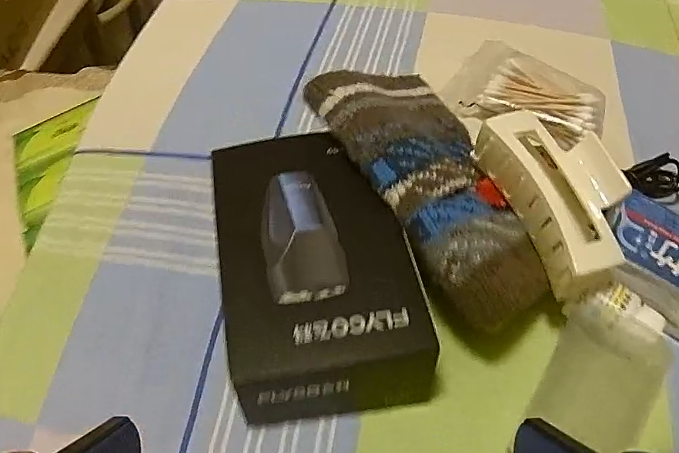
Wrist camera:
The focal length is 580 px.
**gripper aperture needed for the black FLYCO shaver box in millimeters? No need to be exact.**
78 mm

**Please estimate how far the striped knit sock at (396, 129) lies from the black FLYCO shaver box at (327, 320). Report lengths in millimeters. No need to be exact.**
94 mm

